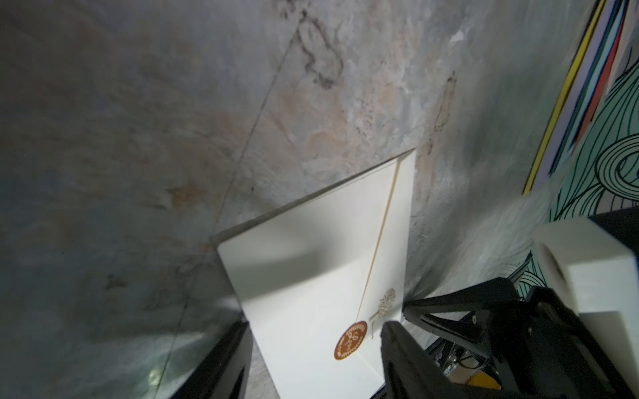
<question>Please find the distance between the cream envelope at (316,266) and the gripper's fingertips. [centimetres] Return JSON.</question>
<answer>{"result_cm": 3}</answer>
